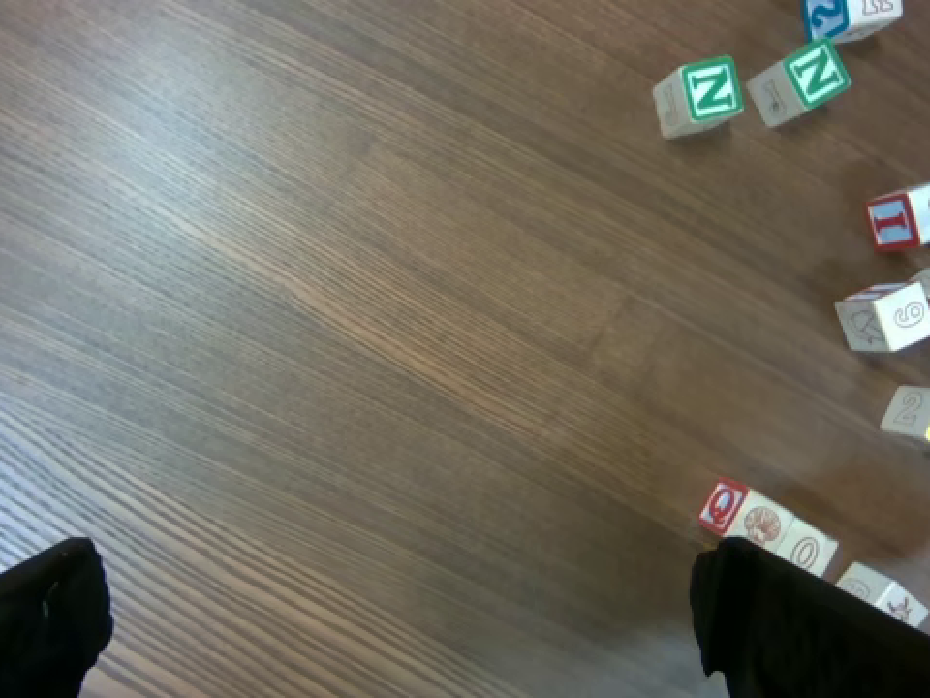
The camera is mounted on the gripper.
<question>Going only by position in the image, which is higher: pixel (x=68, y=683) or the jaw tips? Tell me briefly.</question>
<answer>In the image, the jaw tips appear higher than pixel (x=68, y=683).</answer>
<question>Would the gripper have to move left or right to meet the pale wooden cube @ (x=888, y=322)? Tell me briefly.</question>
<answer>It's right for the pale wooden cube @ (x=888, y=322).</answer>
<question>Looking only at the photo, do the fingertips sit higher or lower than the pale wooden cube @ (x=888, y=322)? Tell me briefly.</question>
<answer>The fingertips are lower in the photo.</answer>
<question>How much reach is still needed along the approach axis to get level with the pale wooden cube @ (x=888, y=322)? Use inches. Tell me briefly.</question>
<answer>Still 9 inches.</answer>
